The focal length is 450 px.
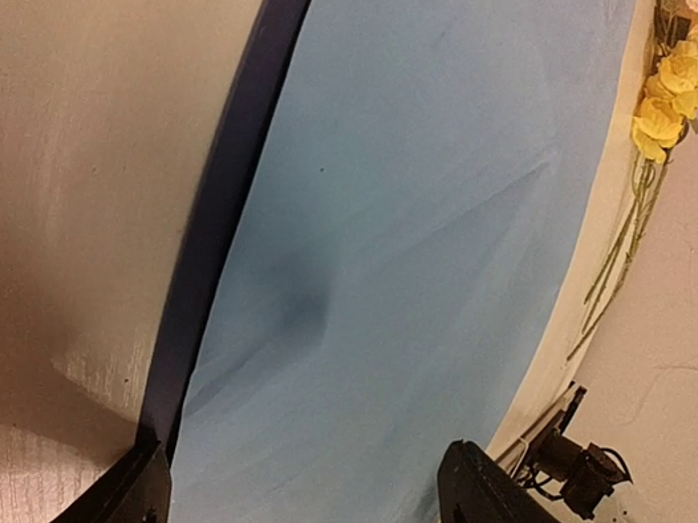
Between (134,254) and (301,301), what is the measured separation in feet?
0.15

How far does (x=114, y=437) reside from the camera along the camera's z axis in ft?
0.28

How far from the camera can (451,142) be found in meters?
0.13

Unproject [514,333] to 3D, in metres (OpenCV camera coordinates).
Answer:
(0.103, 0.046, 0.268)

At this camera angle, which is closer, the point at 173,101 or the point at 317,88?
the point at 173,101

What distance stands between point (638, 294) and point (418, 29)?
761 millimetres

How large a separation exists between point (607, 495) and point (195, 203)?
64.4 centimetres

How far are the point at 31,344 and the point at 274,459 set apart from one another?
3.50 inches

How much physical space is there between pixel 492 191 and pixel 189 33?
132mm

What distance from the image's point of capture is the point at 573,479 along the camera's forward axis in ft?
1.79

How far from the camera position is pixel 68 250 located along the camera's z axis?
65 millimetres

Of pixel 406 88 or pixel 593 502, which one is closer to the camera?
pixel 406 88

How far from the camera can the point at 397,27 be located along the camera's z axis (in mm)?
98

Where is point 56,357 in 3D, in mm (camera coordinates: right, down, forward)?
(-53, 18, 69)

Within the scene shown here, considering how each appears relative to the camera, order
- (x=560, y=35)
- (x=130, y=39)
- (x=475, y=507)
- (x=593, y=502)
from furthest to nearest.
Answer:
(x=593, y=502) → (x=560, y=35) → (x=475, y=507) → (x=130, y=39)

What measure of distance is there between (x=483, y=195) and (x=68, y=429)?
15.0 centimetres

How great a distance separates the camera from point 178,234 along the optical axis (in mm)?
79

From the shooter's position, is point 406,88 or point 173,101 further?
point 406,88

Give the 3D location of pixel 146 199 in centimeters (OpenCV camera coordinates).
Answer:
(-3.5, -1.0, 7.2)

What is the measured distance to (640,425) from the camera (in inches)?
26.21

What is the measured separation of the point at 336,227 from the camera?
110 mm

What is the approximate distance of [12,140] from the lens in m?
0.05

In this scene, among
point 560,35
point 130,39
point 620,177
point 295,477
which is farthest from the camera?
point 620,177
